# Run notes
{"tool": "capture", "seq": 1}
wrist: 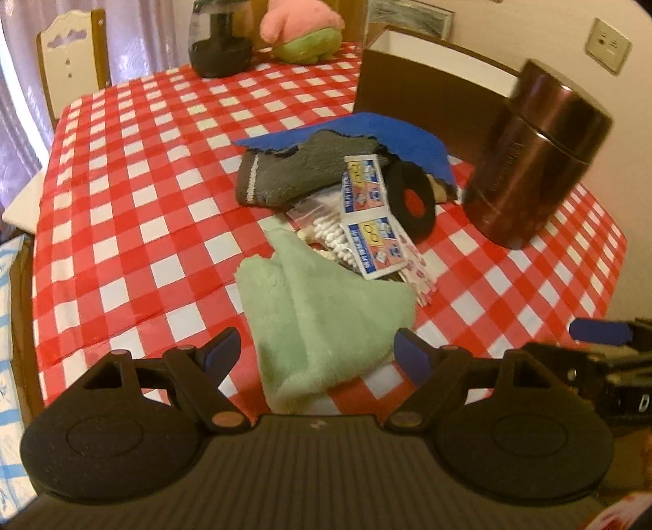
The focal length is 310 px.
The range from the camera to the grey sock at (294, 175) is 26 centimetres.
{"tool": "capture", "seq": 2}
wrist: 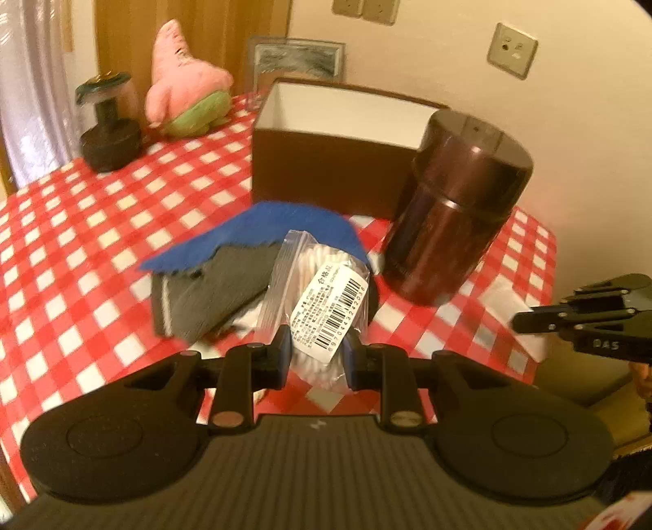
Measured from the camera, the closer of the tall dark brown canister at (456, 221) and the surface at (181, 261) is the tall dark brown canister at (456, 221).
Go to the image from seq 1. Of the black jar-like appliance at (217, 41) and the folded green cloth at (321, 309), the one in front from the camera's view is the folded green cloth.
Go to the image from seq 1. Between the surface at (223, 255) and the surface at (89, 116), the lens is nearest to the surface at (223, 255).
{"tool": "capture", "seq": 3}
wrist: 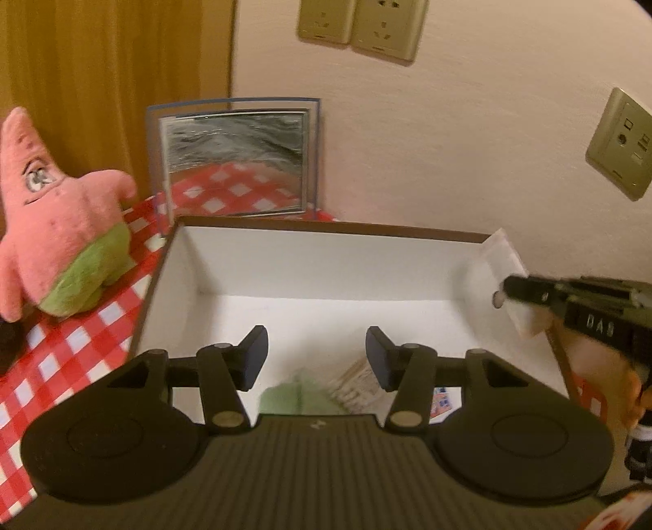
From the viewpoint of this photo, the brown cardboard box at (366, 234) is 28 centimetres away.
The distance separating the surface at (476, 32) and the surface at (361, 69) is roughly 15 centimetres.
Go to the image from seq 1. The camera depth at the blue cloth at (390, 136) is 30 centimetres.
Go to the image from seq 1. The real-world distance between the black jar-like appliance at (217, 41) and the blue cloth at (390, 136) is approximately 40 centimetres.
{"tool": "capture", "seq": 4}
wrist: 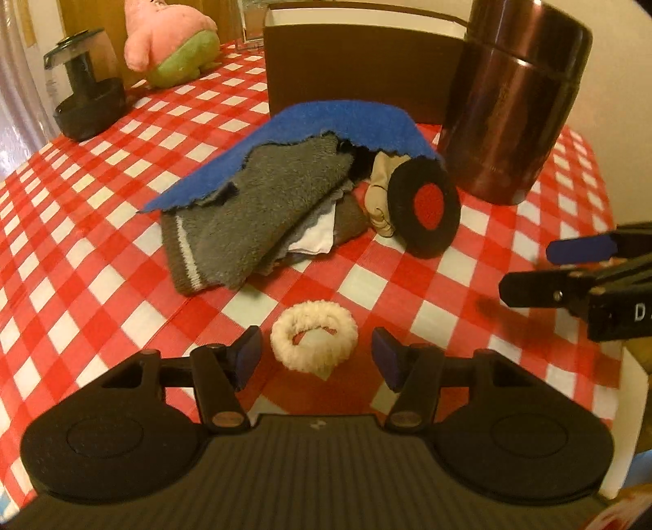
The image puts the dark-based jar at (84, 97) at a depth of 30 centimetres.
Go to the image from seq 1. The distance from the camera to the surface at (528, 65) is 19 centimetres.
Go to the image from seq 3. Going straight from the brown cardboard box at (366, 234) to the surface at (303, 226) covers 6 centimetres.
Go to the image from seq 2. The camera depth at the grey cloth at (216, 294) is 25 centimetres.
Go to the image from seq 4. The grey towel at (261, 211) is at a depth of 17 centimetres.
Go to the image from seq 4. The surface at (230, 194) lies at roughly 20 centimetres from the camera.
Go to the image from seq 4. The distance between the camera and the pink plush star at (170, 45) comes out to 34 centimetres.
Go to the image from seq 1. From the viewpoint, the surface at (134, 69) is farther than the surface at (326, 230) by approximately 75 centimetres.
